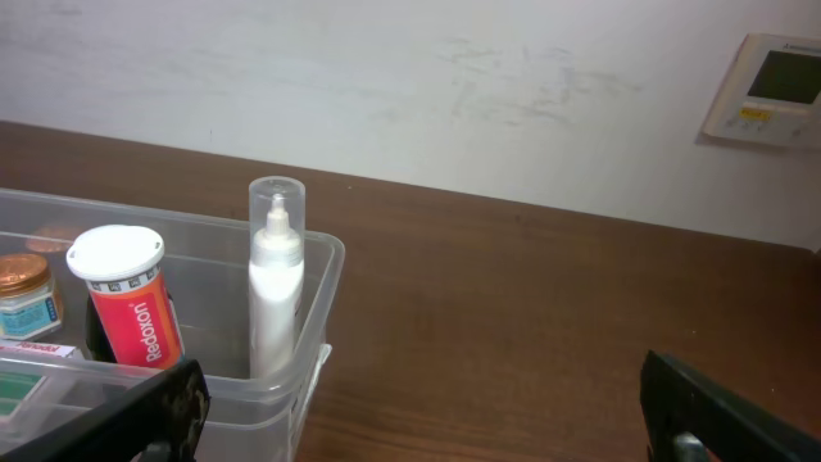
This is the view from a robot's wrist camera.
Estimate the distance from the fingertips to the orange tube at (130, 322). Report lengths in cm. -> 15.2 centimeters.
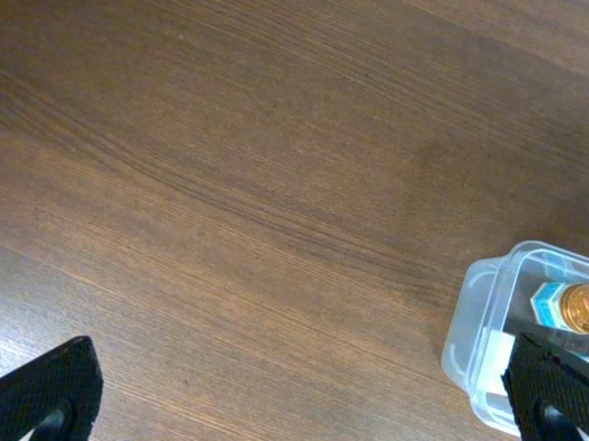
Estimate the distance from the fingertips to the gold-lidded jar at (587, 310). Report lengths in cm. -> 33.7 centimeters.
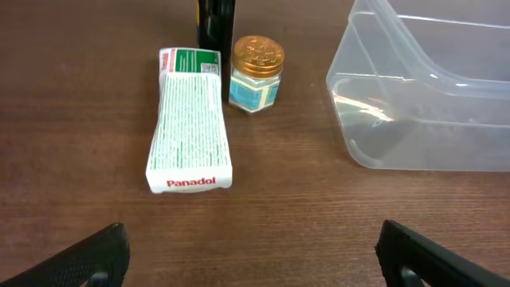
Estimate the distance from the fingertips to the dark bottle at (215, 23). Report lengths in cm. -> 18.3 centimeters.
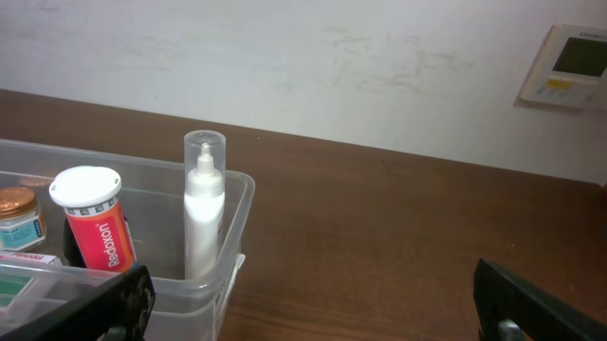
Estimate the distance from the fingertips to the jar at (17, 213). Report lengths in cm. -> 31.3 centimeters.
